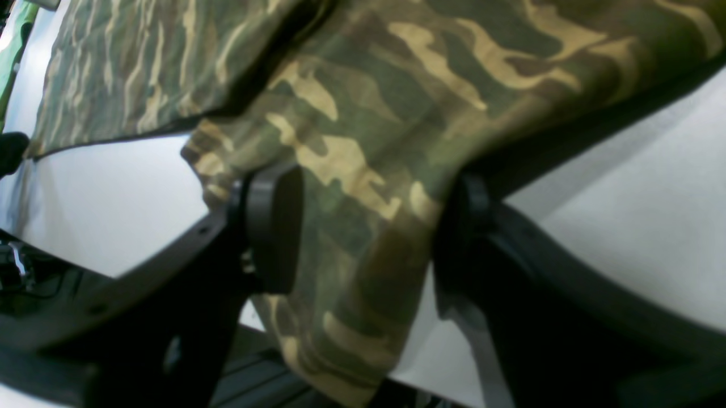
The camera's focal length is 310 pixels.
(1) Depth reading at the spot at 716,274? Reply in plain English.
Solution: I'd estimate 7.8 centimetres.
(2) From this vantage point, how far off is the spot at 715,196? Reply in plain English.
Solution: About 7.9 centimetres from the camera.
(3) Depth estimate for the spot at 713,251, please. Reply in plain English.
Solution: The spot at 713,251 sits about 7.8 centimetres away.
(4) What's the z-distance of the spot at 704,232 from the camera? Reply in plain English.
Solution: The spot at 704,232 sits about 7.9 centimetres away.
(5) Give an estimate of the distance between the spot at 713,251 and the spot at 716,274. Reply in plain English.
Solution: Best guess: 0.6 centimetres.
